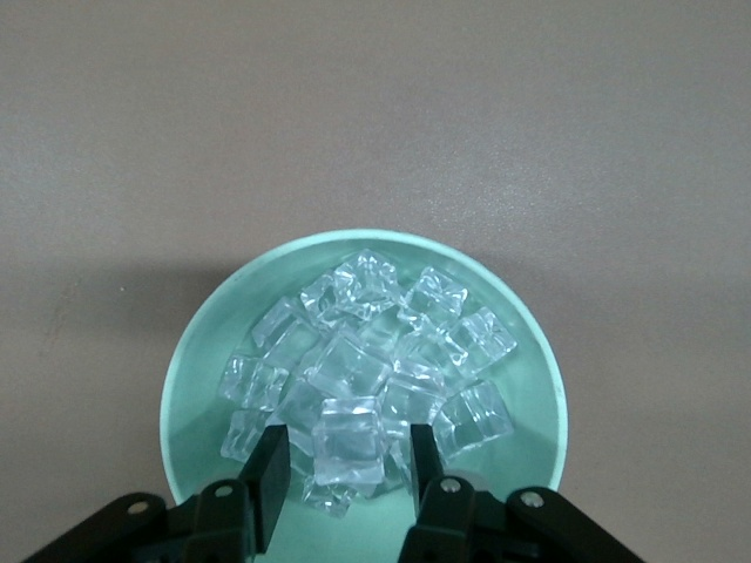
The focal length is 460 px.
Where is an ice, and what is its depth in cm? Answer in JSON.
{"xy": [473, 416], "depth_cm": 17.2}
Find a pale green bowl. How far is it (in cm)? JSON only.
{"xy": [520, 460], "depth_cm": 16.0}
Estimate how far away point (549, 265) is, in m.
0.196
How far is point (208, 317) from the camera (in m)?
0.153
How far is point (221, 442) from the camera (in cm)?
17.3
